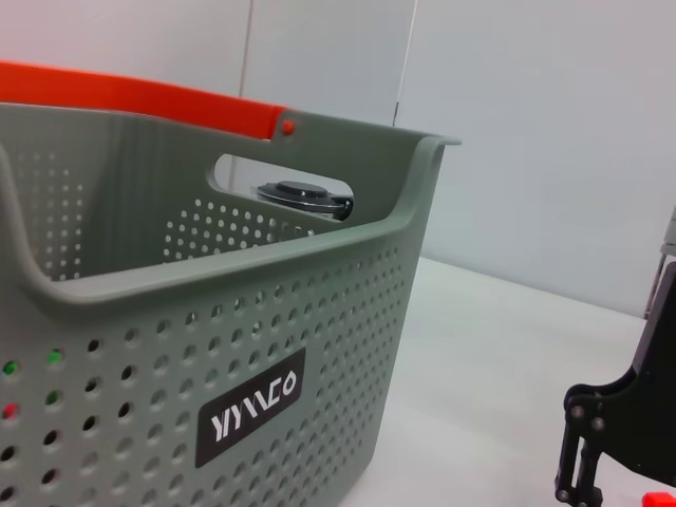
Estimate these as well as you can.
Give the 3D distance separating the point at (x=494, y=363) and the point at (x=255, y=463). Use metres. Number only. 0.388
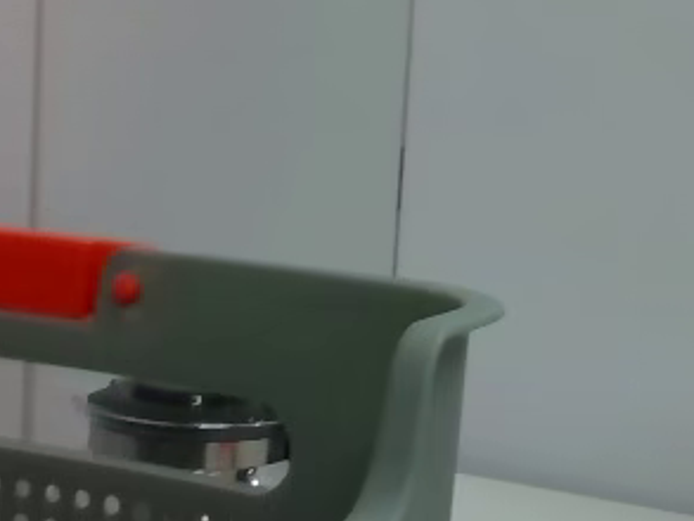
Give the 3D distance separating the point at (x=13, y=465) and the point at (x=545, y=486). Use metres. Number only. 0.553
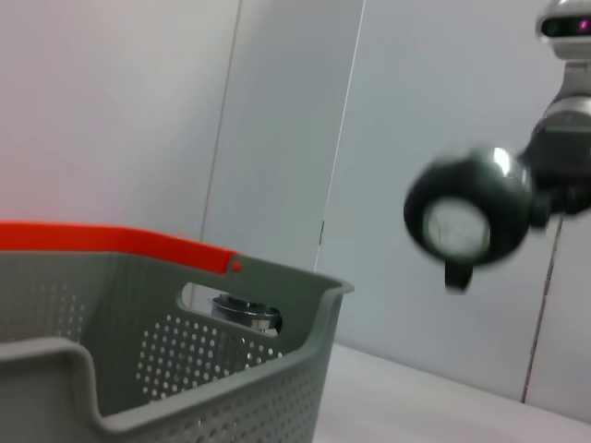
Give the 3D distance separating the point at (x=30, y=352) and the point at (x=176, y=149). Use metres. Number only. 0.477
